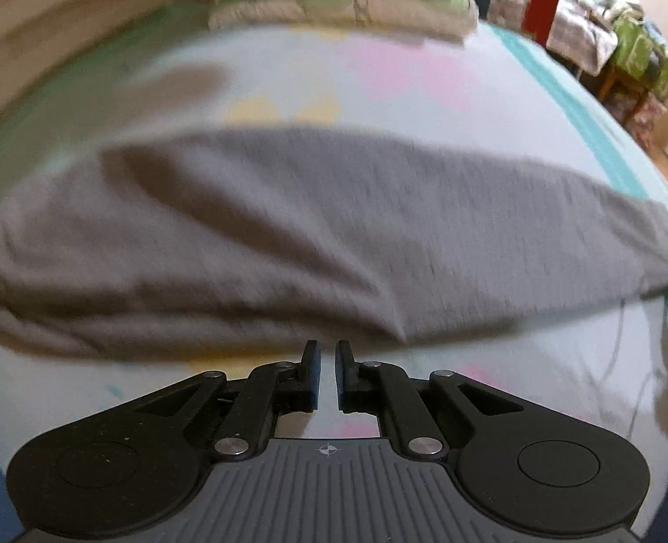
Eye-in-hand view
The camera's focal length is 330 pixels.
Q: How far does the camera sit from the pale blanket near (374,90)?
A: approx. 41.5 cm
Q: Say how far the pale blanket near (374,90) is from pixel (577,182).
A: approx. 31.2 cm
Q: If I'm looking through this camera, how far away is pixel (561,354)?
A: approx. 21.4 cm
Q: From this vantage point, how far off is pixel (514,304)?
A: approx. 23.6 cm
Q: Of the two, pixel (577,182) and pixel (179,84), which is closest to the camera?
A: pixel (577,182)
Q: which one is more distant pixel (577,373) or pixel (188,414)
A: pixel (577,373)
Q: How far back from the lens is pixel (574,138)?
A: approx. 41.8 cm
